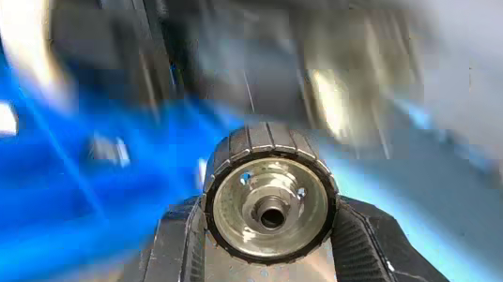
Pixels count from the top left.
Is the ridged silver roller located at <269, 202> more than 1 centimeter wide, edge to edge? True or false?
true
please estimate depth for the ridged silver roller located at <269, 202>
Measure in cm. Reply in plain English.
Looks like 9.0 centimeters.
